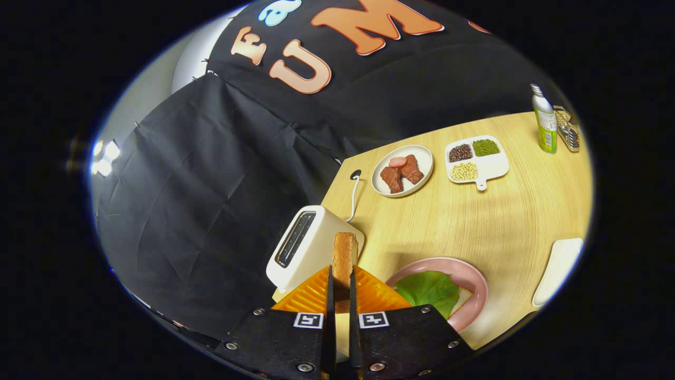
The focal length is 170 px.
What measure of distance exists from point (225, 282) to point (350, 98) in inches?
49.82

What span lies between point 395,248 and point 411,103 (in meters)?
0.60

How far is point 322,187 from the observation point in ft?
3.74

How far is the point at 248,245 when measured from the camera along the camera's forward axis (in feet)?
2.68

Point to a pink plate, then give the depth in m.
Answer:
[472,285], 0.171 m

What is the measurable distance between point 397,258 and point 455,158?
319mm

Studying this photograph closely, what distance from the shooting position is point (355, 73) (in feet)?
1.68

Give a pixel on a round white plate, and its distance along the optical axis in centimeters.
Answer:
(427, 163), 43.9 centimeters

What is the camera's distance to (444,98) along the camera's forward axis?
446mm

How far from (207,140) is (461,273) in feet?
4.16

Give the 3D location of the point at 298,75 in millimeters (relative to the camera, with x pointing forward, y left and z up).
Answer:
(612, 213, 662)

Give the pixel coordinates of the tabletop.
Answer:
(501,221)

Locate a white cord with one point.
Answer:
(353, 197)

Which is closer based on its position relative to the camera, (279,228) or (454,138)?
(454,138)

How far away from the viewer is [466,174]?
316mm

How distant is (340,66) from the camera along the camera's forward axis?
50.1cm

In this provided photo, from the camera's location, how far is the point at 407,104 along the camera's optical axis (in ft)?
1.85

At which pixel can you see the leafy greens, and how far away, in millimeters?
(430,287), 224 millimeters

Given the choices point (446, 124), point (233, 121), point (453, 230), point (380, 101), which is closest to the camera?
point (453, 230)

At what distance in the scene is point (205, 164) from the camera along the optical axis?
2.449 ft

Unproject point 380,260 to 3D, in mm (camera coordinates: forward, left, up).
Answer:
(356, -84, -164)

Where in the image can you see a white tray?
[559, 269]

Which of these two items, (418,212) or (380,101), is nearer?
(418,212)
